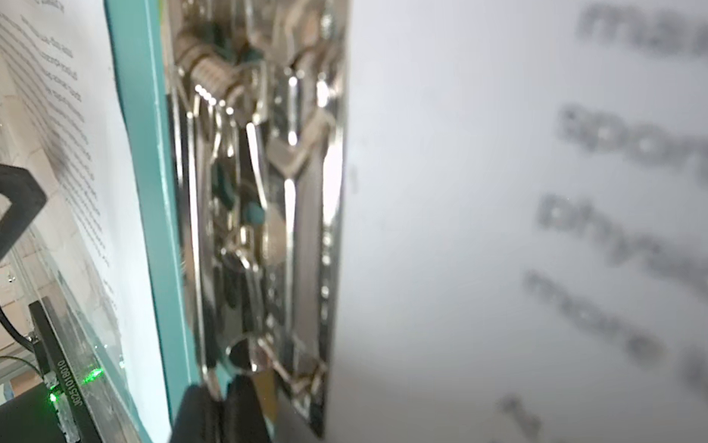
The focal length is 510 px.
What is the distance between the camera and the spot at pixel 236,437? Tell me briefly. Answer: The depth of the spot at pixel 236,437 is 82 millimetres.
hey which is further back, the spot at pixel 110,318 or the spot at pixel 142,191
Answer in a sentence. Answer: Depth comparison of the spot at pixel 110,318 and the spot at pixel 142,191: the farther is the spot at pixel 110,318.
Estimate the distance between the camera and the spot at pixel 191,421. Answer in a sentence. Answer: The estimated depth of the spot at pixel 191,421 from the camera is 83 millimetres.
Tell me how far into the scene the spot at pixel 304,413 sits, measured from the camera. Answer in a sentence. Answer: The distance from the camera to the spot at pixel 304,413 is 92 millimetres.
